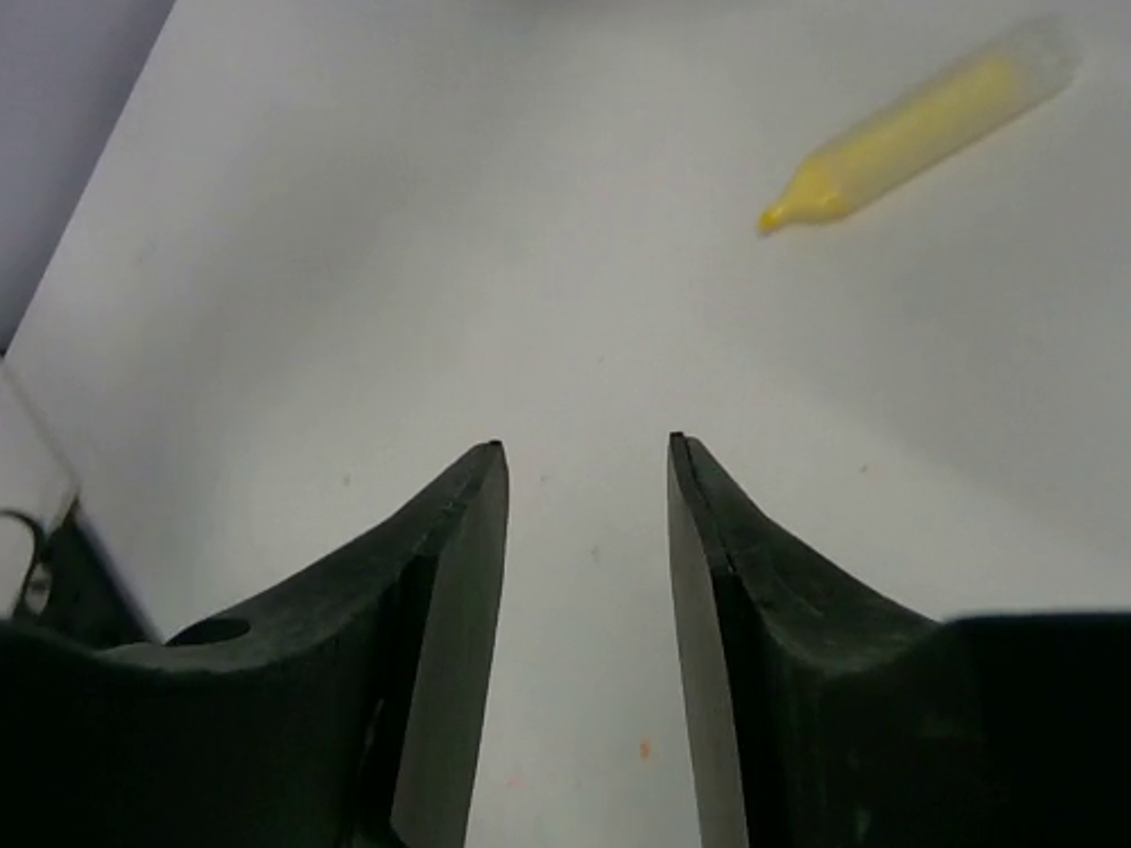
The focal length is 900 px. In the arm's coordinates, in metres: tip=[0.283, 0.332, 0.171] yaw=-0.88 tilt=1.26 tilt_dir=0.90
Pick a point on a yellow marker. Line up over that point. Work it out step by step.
Yellow marker: at (1023, 66)
Spot straight below the gripper: (866, 535)
Offset right in the image: about 0.065 m
Offset up in the image: about 0.126 m
Image right, in the arm's axes = (cos(yaw), sin(yaw)) = (cos(-0.88), sin(-0.88)) = (0.637, -0.771)
Image up, in the arm's axes = (-sin(yaw), cos(yaw)) = (0.771, 0.637)
Move = offset right * image right + offset up * image up = 0.065 * (0.637, -0.771) + 0.126 * (0.771, 0.637) = (0.139, 0.030) m
New position = tip + move = (0.283, 0.332) + (0.139, 0.030) = (0.422, 0.362) m
Length of the move = sqrt(0.139^2 + 0.030^2) = 0.142 m
Lined up to begin with (within 0.02 m)? 0.142 >= 0.02, so no
